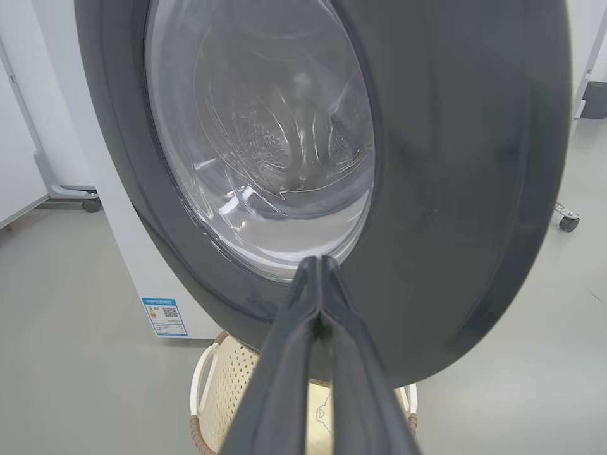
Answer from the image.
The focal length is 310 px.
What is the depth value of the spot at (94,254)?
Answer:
The depth is 94.6 centimeters.
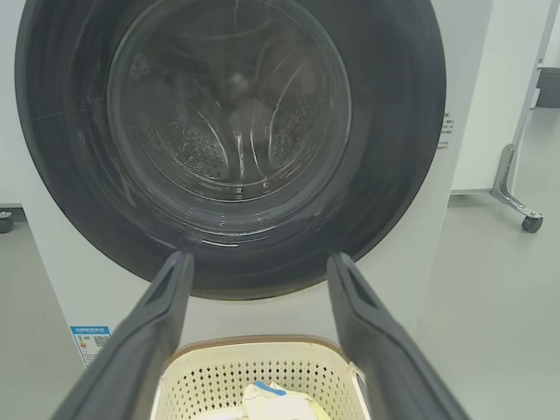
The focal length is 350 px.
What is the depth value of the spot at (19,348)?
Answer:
The depth is 68.7 centimeters.
